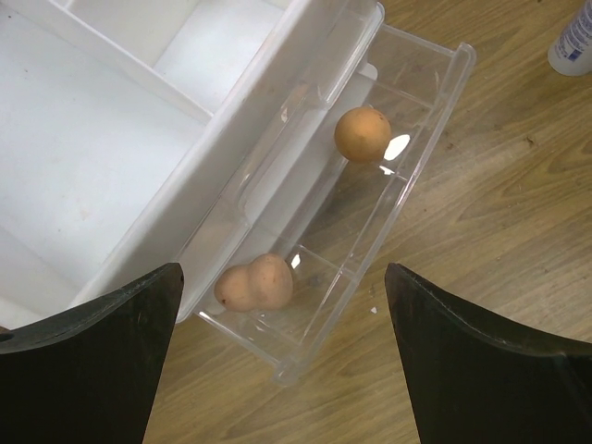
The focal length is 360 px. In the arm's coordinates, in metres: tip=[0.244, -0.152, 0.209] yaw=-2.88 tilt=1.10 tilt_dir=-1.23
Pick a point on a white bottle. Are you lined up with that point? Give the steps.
White bottle: at (570, 53)
Where the gripper would land if it went straight down: (322, 290)
Error right in the image ≈ 0.223 m
Error up in the image ≈ 0.201 m
Image right, in the arm's axes = (cos(yaw), sin(yaw)) = (cos(-2.88), sin(-2.88)) = (-0.966, -0.259)
Image up, in the arm's axes = (-sin(yaw), cos(yaw)) = (0.259, -0.966)
Move = error right × image right + error up × image up = 0.223 × (-0.966, -0.259) + 0.201 × (0.259, -0.966) = (-0.163, -0.252) m
Goal = tip + move = (0.244, -0.152) + (-0.163, -0.252) = (0.081, -0.404) m
Length of the move = √((-0.163)² + (-0.252)²) = 0.300 m
Lined up (within 0.02 m)? 0.300 ≥ 0.02, so no
